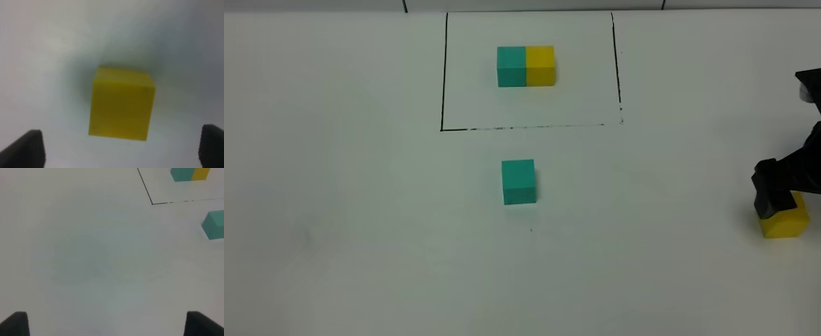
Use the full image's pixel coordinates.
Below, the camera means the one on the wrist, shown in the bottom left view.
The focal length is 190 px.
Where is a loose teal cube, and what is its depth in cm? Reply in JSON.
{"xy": [213, 224], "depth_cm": 33.9}
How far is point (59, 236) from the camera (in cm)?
35.1
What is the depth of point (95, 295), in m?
0.287
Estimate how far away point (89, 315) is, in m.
0.269
